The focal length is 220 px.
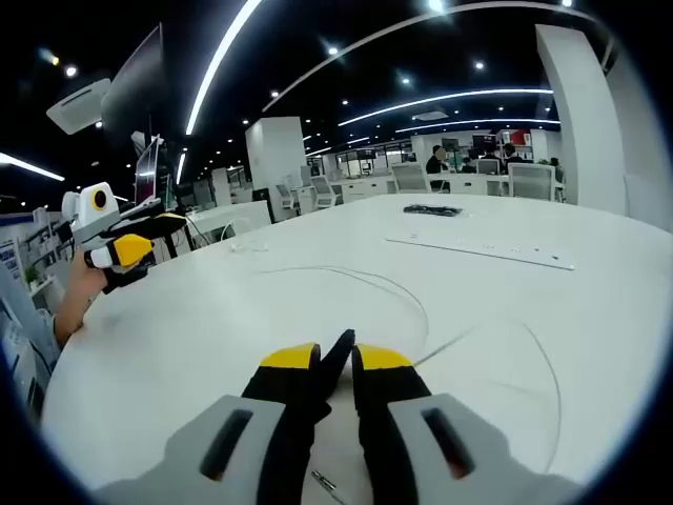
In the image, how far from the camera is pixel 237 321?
0.195 meters

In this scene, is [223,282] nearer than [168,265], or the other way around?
[223,282]

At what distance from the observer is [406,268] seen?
0.249 metres

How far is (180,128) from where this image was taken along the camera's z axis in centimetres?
335.6

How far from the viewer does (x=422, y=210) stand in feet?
1.712

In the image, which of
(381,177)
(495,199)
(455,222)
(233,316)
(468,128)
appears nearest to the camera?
(233,316)

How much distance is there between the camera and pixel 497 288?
0.170 meters

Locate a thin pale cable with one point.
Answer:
[400,295]

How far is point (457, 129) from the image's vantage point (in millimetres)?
4337

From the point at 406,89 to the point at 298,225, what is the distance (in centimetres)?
473.5

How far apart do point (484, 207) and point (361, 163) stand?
522.1 centimetres

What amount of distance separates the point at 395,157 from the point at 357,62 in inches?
113.39

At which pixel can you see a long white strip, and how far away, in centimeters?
(484,250), 25.0 centimeters

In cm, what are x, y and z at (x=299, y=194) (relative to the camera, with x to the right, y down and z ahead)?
(-64.5, -101.7, 386.8)

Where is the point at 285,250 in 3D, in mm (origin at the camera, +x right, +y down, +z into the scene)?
(-88, 0, 390)

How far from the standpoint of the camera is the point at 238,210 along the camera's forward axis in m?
1.965

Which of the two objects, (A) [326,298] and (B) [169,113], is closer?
(A) [326,298]

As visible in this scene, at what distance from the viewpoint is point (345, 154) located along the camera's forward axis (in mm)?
5289

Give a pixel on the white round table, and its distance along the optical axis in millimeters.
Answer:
(210, 316), 206 millimeters

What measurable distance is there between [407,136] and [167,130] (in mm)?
5721
